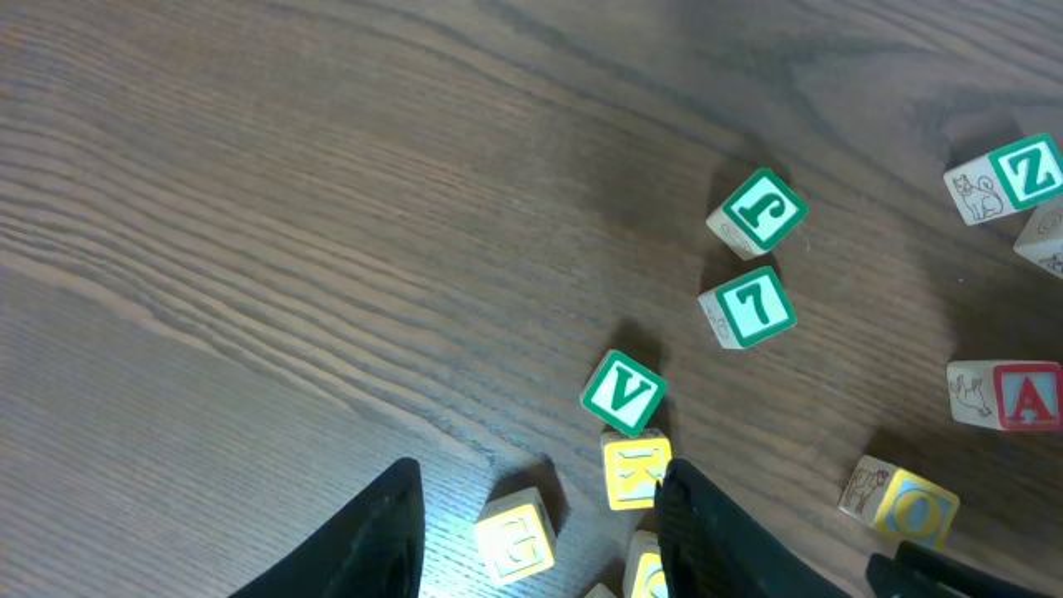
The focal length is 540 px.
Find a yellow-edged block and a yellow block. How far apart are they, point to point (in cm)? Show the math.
Yellow-edged block: pixel (636, 457), depth ≈ 24.5 cm
Yellow block: pixel (920, 505), depth ≈ 23.6 cm
Offset in the image plane ≈ 12.6 cm
Depth offset = 24.5 - 23.6 = 0.9 cm
Distance = √(offset in the image plane² + depth offset²) = √(12.6² + 0.9²) = 12.6 cm
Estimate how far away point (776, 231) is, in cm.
25.0
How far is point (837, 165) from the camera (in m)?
0.281
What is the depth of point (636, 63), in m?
0.292
